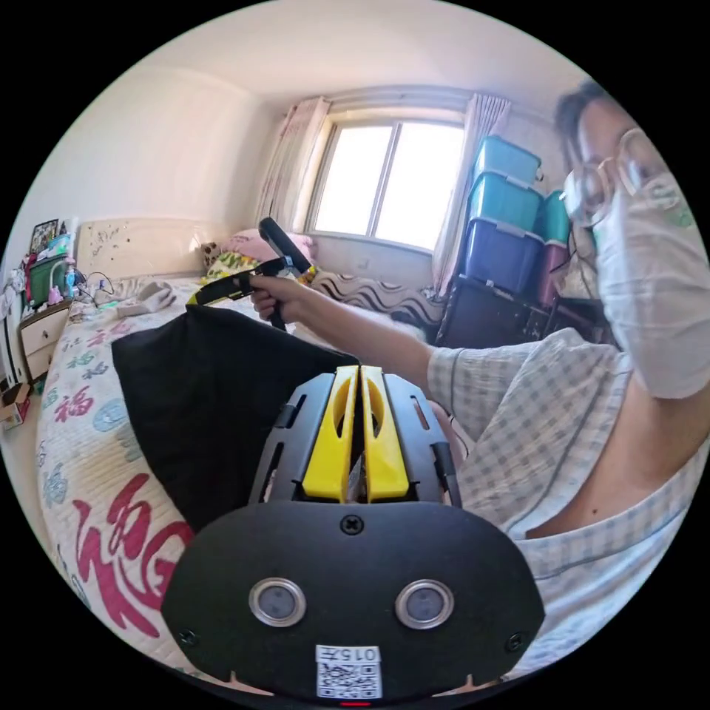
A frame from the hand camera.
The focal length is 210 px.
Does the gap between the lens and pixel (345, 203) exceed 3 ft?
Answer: yes
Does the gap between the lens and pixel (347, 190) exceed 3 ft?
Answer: yes
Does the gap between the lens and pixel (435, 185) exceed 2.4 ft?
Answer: yes
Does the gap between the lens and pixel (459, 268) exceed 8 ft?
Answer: no
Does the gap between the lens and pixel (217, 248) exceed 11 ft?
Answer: no
